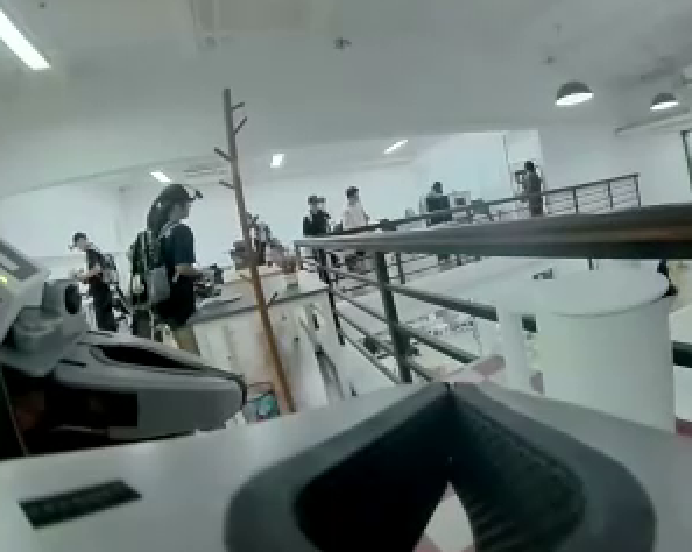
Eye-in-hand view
In terms of depth, which comes first from the camera: pixel (339, 50) or pixel (434, 245)?
pixel (434, 245)
Between pixel (495, 441) and pixel (592, 64), which is nearer the lens?
pixel (495, 441)
What distance is there between pixel (434, 245) and pixel (592, 64) (centimeters)? Roughly is fine.
530
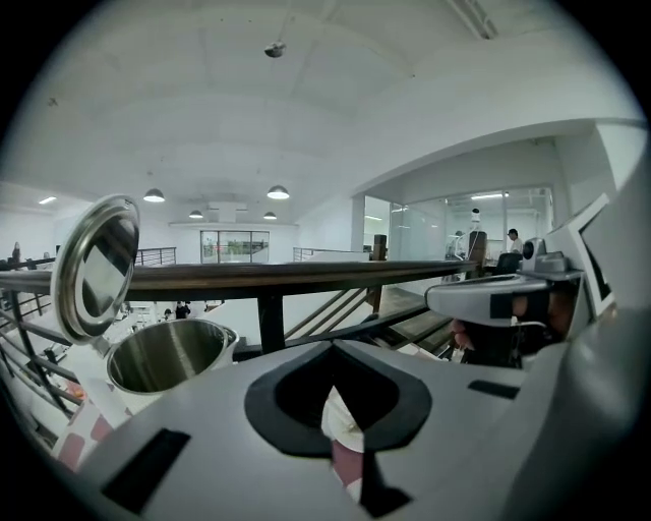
In terms of depth, which comes first from the camera: pixel (349, 301) or pixel (304, 264)?
pixel (304, 264)
Between pixel (274, 189) and pixel (358, 167), which is nearer the lens?
pixel (358, 167)
What distance is there between pixel (358, 167) and pixel (349, 301) (centimeters)? Roughly is fine.
231
